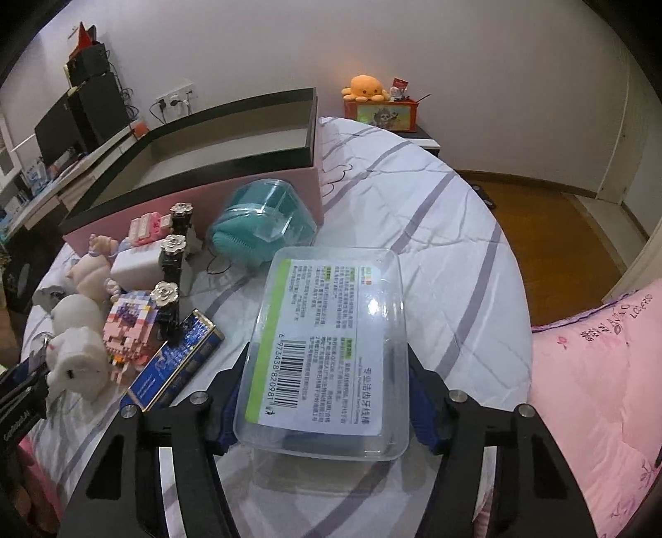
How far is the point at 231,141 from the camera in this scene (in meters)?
0.299

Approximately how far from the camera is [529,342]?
0.368ft

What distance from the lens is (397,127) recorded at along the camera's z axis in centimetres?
98.1

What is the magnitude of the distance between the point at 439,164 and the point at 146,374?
11.66 inches

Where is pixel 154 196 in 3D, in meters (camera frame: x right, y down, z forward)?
(-0.124, -0.063, 0.147)

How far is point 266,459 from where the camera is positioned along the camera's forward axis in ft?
0.295

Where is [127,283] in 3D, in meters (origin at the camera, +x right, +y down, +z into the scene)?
(-0.131, -0.001, 0.131)

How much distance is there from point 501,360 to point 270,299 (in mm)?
118

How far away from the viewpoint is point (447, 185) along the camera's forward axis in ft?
0.640

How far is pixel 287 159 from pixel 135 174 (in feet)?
0.983

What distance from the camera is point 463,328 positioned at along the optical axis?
0.118 meters

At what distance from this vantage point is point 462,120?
3.588 ft

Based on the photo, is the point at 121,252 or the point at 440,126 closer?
the point at 121,252

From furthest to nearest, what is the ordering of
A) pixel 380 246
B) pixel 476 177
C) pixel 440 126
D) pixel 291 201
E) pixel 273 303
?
1. pixel 476 177
2. pixel 440 126
3. pixel 380 246
4. pixel 291 201
5. pixel 273 303

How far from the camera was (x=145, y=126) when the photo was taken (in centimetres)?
90.2

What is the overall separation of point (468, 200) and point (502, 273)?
0.079 m

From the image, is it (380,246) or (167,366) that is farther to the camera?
(380,246)
